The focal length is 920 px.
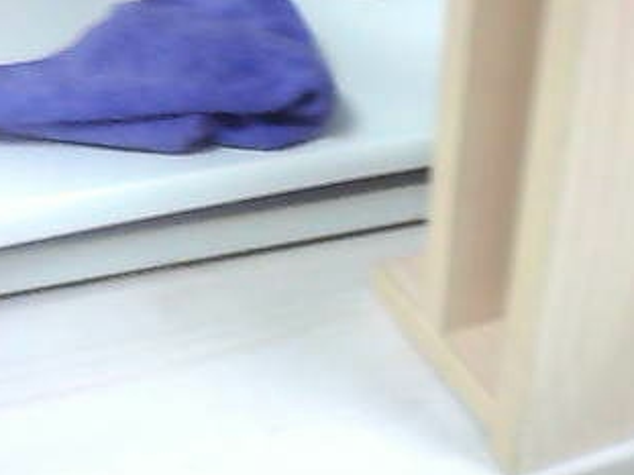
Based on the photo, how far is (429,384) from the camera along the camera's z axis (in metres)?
0.362

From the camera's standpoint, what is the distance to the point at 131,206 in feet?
1.233

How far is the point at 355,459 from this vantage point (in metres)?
0.329

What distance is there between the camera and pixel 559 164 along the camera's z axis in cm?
26.0

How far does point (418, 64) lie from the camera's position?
0.485m

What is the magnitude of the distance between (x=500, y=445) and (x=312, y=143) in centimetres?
15.7

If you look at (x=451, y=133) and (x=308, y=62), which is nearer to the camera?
(x=451, y=133)

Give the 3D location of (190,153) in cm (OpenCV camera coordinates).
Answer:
(-5.2, -3.5, 39.2)

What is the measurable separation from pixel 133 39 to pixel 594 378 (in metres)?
0.243

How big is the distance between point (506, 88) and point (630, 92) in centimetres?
6.3

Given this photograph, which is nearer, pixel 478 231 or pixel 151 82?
pixel 478 231

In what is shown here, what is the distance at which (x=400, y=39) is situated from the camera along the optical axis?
0.513m

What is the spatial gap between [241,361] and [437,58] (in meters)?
0.217

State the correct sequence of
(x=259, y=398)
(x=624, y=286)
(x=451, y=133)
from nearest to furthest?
(x=624, y=286) → (x=451, y=133) → (x=259, y=398)

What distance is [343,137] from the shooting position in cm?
41.2

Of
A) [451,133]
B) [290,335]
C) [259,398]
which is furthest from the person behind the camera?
[290,335]

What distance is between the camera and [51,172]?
0.377 metres

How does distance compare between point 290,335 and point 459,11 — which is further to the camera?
point 290,335

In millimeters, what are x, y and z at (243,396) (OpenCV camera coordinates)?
(-27, 60, 354)

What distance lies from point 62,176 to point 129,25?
0.288 feet

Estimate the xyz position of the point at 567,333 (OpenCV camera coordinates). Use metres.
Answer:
(0.081, 0.031, 0.295)

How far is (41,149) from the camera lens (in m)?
0.391

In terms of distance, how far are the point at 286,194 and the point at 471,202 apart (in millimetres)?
104
